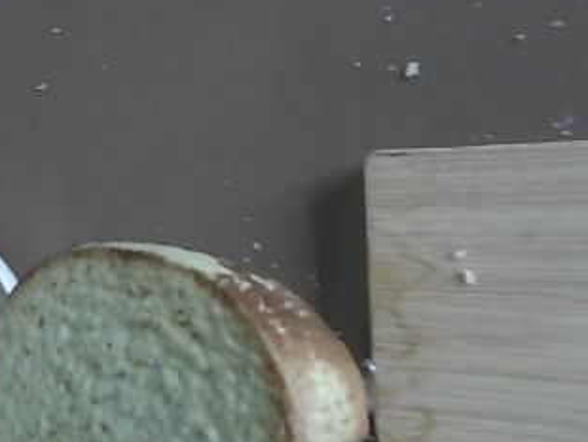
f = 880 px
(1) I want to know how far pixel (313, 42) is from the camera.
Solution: Roughly 28.9 cm
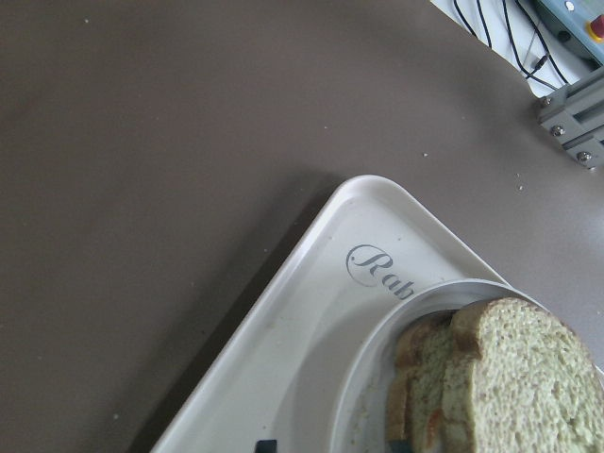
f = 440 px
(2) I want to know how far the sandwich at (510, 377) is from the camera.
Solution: Roughly 21.0 cm
